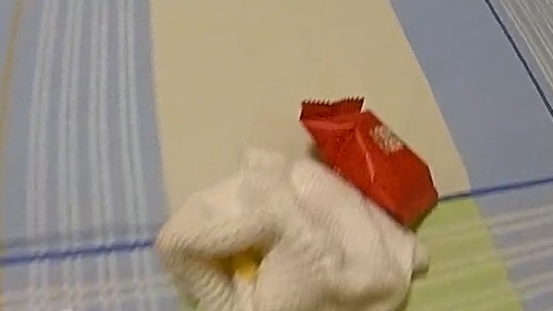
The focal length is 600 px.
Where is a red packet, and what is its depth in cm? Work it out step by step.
Pixel: (369, 159)
Opposite edges: (311, 100), (426, 216)
Size in pixels = √((426 − 311)² + (216 − 100)²) = 163 px
Real size ≈ 7.1 cm
Depth = focal length × real size / size in pixels = 600 × 7.1 / 163 = 26.1 cm
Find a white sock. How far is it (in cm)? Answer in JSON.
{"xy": [293, 260], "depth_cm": 19.2}
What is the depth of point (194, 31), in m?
0.313
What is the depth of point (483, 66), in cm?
33.1
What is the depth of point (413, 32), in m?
0.339
